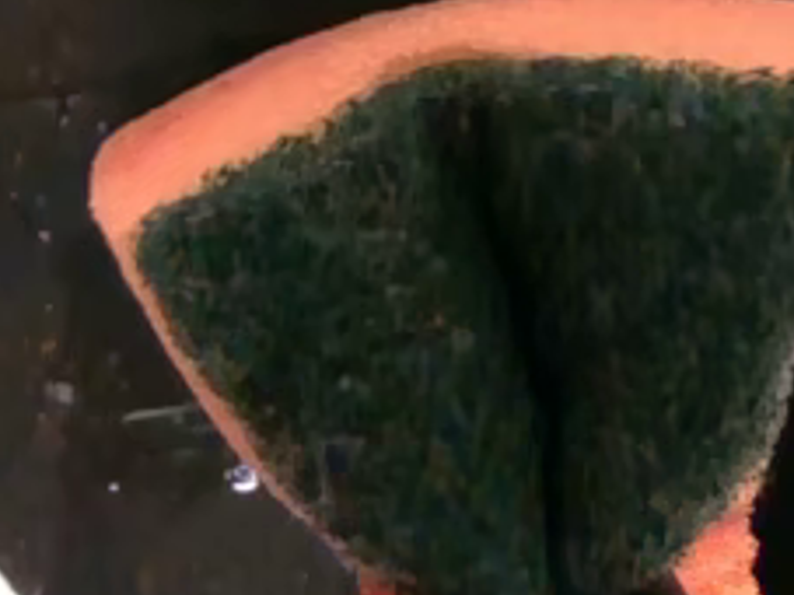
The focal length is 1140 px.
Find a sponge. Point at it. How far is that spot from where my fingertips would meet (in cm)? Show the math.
Where the fingertips would meet: at (528, 582), depth: about 9.5 cm
Sponge: at (470, 225), depth: about 7.8 cm
Ahead = object depth - fingertip depth = 7.8 - 9.5 = -1.7 cm
Right of the fingertips: about -0.4 cm
Down from the fingertips: about -3.1 cm
Total distance = sqrt(ahead^2 + right^2 + down^2) = sqrt((-1.7)^2 + (-0.4)^2 + (-3.1)^2) = 3.6 cm
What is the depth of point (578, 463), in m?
0.079
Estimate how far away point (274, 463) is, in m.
0.076
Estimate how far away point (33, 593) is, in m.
0.199
